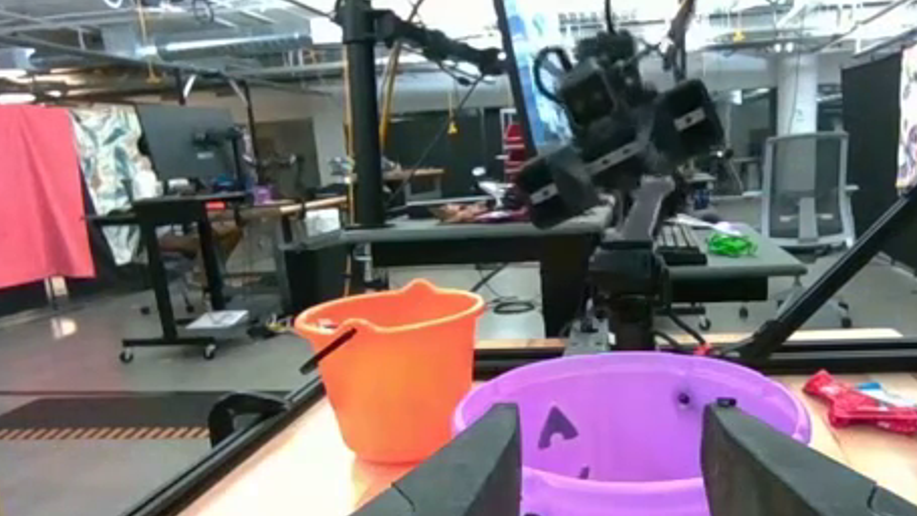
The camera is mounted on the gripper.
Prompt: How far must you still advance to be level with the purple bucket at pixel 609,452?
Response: 10.6 inches.

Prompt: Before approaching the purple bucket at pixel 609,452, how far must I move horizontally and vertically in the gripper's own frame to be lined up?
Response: 1.0 inches right / 6.7 inches down.

